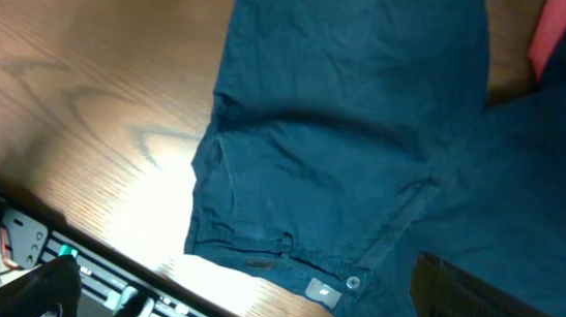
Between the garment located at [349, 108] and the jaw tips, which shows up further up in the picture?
the garment located at [349, 108]
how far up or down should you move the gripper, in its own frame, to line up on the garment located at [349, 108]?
down by 40 mm
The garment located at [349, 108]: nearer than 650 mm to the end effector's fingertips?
yes
